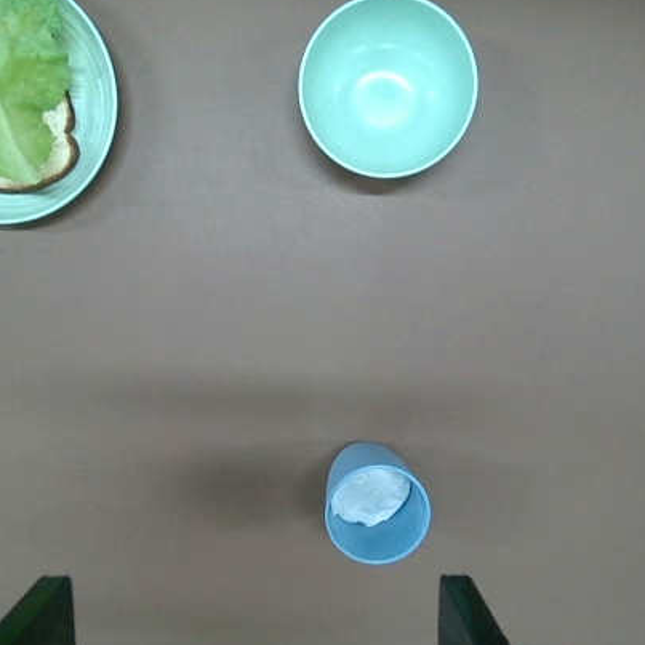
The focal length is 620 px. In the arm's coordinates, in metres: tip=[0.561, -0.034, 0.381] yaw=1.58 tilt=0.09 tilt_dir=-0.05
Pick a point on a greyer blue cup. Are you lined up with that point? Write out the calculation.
Greyer blue cup: at (376, 504)
Where the gripper would land: (288, 349)
Error right in the picture ~ 0.074 m
Error up in the picture ~ -0.133 m
Picture right, in the arm's axes = (cos(yaw), sin(yaw)) = (cos(1.58), sin(1.58)) = (-0.009, 1.000)
Picture up, in the arm's axes = (-sin(yaw), cos(yaw)) = (-1.000, -0.009)
Move = error right * picture right + error up * picture up = 0.074 * (-0.009, 1.000) + (-0.133) * (-1.000, -0.009) = (0.132, 0.075) m
Goal = tip + move = (0.561, -0.034) + (0.132, 0.075) = (0.693, 0.041) m
Length of the move = sqrt(0.132**2 + 0.075**2) = 0.152 m
Lined up (within 0.02 m)? 0.152 >= 0.02, so no
